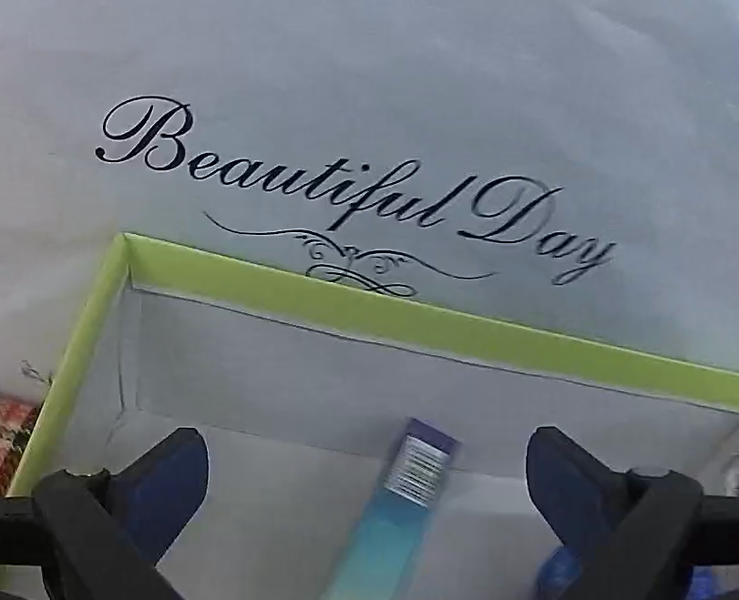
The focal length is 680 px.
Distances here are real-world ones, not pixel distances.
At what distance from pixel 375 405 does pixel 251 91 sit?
13.1 cm

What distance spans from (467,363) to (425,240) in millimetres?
54

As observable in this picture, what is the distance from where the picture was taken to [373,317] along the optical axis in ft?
0.77

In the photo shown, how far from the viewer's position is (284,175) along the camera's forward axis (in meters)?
0.21

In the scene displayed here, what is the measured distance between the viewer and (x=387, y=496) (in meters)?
0.23

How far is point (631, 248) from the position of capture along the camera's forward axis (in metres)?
0.23

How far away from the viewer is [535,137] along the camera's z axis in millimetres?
201

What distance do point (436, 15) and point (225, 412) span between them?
17.4cm

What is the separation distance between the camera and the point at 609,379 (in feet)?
0.84

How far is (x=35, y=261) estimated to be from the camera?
0.735 feet

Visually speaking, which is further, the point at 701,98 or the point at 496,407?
the point at 496,407

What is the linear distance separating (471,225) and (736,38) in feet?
0.35

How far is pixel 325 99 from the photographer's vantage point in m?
0.19

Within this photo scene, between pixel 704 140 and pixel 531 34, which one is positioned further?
pixel 704 140

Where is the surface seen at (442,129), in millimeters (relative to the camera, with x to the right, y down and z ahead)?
(22, -51, 198)

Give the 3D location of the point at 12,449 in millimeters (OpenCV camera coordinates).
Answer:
(-143, 61, 241)

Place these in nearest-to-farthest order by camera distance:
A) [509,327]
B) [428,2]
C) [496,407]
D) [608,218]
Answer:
[428,2], [608,218], [509,327], [496,407]

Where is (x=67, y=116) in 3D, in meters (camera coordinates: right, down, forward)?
(-0.093, -0.056, 0.190)

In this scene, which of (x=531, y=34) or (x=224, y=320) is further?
(x=224, y=320)

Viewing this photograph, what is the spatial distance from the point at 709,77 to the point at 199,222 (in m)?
0.17

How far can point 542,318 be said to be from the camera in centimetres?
24.5

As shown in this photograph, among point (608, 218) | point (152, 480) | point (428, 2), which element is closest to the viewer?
point (152, 480)

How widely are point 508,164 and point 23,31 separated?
0.15m
